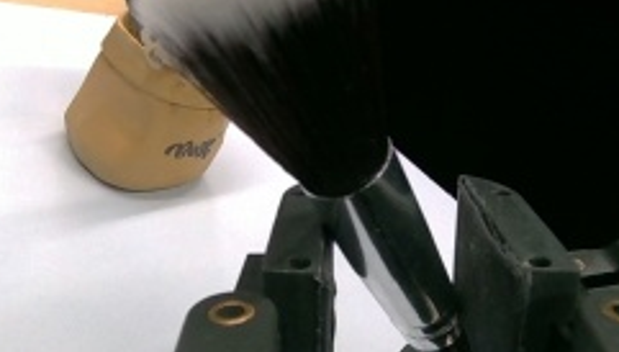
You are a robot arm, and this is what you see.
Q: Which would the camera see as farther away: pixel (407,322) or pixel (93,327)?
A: Pixel (93,327)
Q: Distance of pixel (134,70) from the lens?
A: Approx. 27.5 centimetres
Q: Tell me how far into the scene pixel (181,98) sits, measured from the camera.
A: Approx. 28.2 centimetres
